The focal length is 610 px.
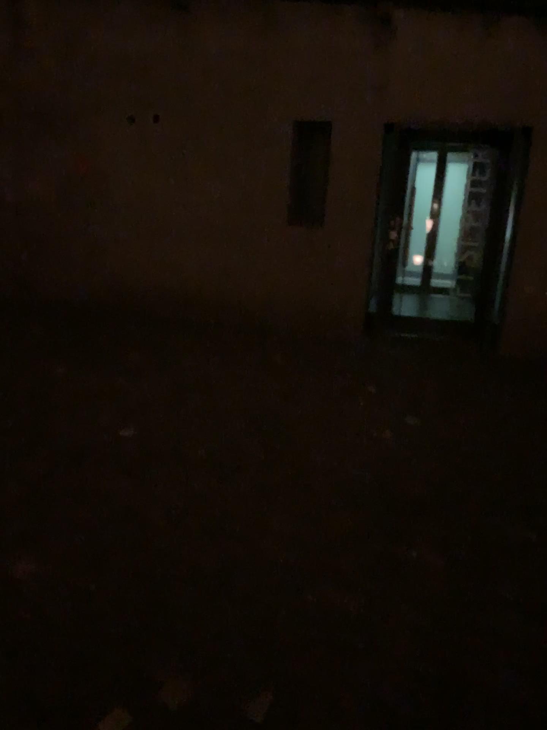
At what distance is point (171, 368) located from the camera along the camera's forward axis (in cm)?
448

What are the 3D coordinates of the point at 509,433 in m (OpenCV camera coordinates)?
(1.42, 0.46, 3.65)

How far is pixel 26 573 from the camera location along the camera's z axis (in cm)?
223

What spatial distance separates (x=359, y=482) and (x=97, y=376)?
6.89ft

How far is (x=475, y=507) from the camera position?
281 centimetres

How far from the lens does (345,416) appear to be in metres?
3.80

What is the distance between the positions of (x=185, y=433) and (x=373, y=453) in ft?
3.44

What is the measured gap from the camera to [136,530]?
8.26ft

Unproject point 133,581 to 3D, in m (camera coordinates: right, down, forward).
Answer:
(-0.50, 0.81, 2.21)

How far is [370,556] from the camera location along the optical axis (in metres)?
2.42

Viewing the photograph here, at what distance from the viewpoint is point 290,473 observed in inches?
120

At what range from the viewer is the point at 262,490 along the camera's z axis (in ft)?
9.45

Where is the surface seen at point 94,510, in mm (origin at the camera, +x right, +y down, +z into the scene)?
(-772, 664, 2650)

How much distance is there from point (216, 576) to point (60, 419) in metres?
1.69

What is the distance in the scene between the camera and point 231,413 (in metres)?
3.76
